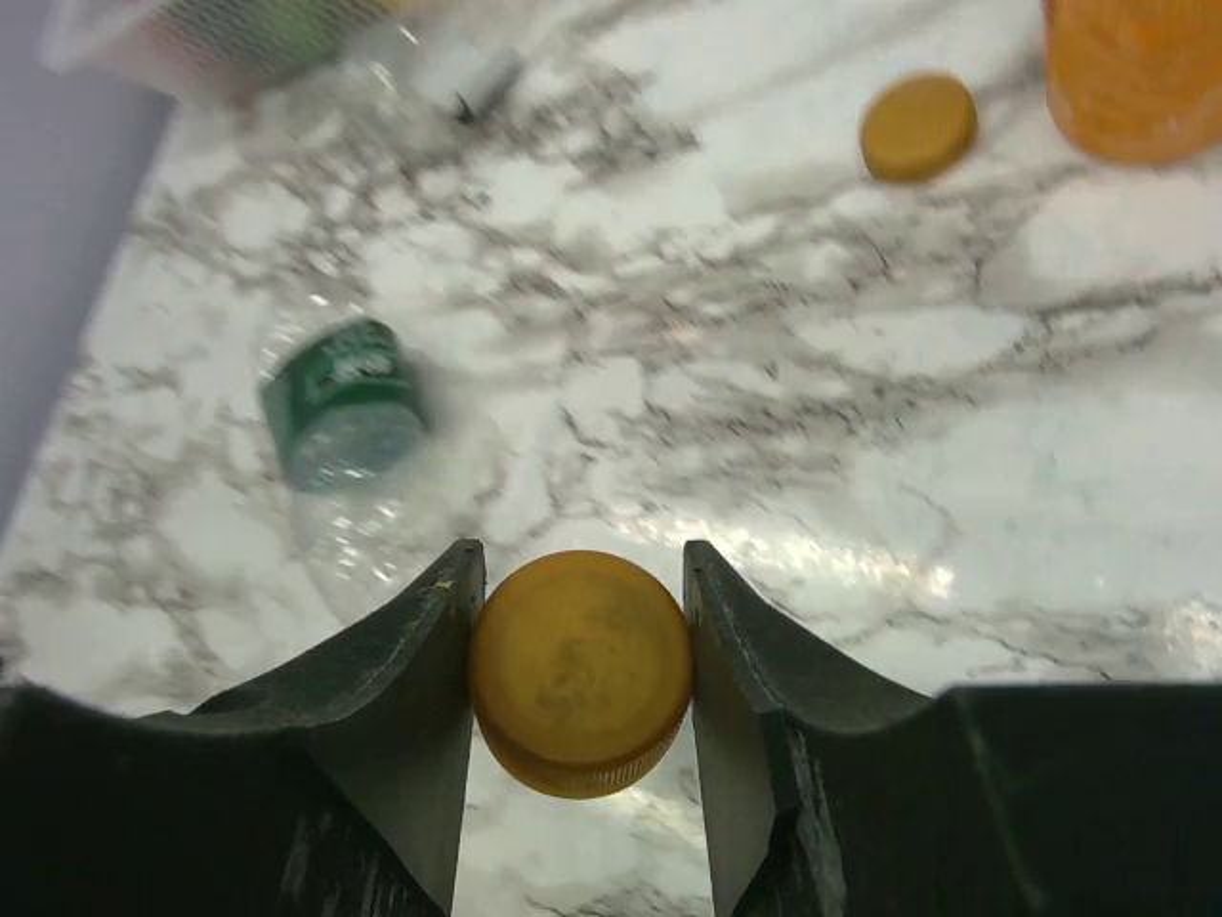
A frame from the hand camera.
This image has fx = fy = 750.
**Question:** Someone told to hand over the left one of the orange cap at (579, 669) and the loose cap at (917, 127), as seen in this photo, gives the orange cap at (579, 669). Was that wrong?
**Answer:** No.

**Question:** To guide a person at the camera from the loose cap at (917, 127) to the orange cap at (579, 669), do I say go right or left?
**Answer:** Left.

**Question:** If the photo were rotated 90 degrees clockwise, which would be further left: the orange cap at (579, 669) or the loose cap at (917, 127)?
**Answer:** The orange cap.

